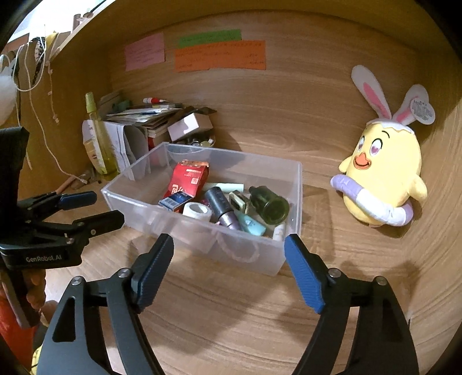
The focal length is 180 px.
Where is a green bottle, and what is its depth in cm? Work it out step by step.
Location: (273, 207)
Endpoints: (259, 215), (274, 193)
Span in the image = sqrt((274 - 259)^2 + (215 - 193)^2) = 27 px
True span ≈ 3.5 cm
Distance from the camera = focal length * true span / span in the image = 180 * 3.5 / 27 = 23.3 cm
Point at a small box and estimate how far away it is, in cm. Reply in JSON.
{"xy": [196, 123], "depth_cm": 32.9}
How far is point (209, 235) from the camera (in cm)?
17.5
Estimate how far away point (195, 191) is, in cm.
28.2
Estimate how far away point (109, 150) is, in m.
0.347
